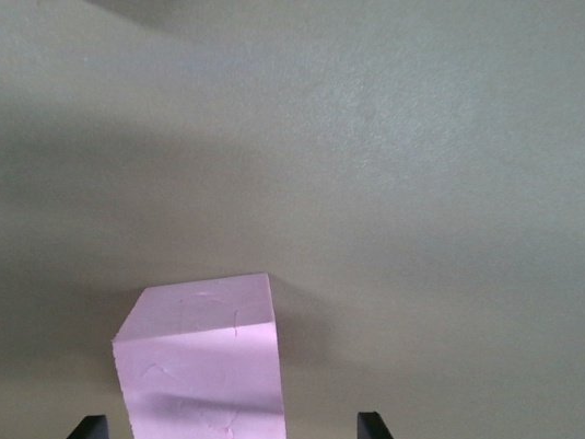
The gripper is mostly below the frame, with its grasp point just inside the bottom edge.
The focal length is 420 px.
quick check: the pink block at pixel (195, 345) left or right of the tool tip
Left.

